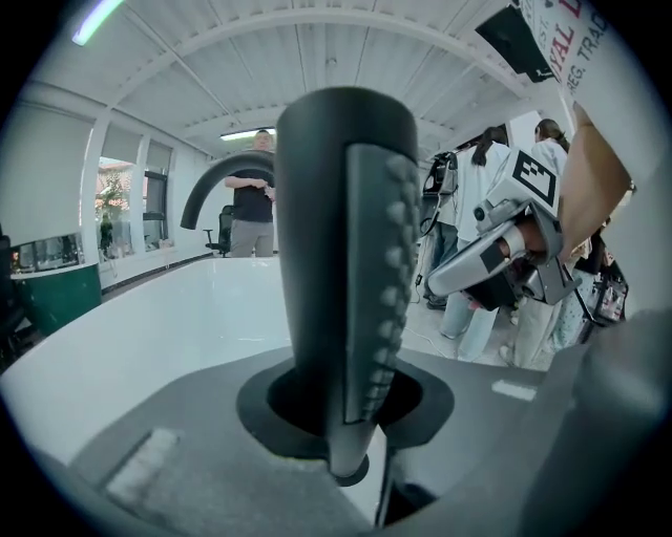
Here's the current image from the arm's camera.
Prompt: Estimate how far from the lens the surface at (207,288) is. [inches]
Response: About 28.0 inches

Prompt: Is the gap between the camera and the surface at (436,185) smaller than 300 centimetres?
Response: Yes

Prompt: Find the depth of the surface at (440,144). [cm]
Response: About 265.8 centimetres

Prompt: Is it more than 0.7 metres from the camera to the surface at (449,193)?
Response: Yes

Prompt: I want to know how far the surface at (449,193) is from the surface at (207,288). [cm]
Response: About 193.1 centimetres

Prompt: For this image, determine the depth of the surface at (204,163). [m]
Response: About 2.928 metres

